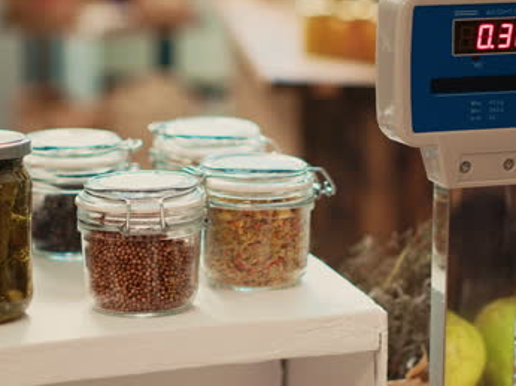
Q: Estimate the camera's range to point (185, 304). Reply in plain English.
A: From the lens, point (185, 304) is about 117.6 cm away.
Q: Looking at this photo, is point (75, 169) or point (416, 27) farther from where the picture was taken? Reply in plain English.
A: Between point (416, 27) and point (75, 169), the one that lies farther from the camera is point (75, 169).
Q: Which one is closer to the lens, point (376, 283) or the jar of brown grains @ (142, 240), in this image? Reply in plain English.
A: Between point (376, 283) and the jar of brown grains @ (142, 240), the one more in the foreground is the jar of brown grains @ (142, 240).
